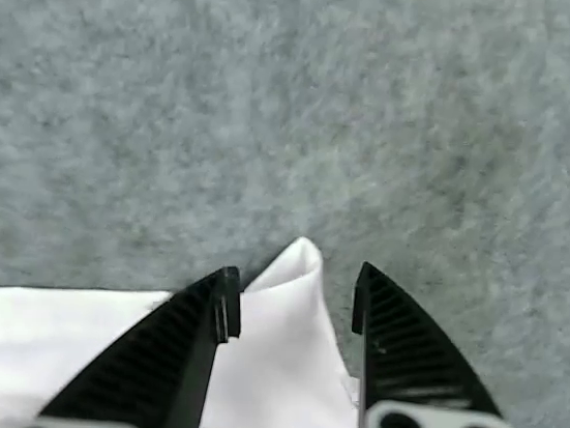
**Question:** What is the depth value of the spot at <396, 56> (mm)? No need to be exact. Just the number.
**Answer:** 143

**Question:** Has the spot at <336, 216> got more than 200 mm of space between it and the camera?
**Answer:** nope

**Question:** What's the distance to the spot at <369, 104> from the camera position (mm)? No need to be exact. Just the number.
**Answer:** 145

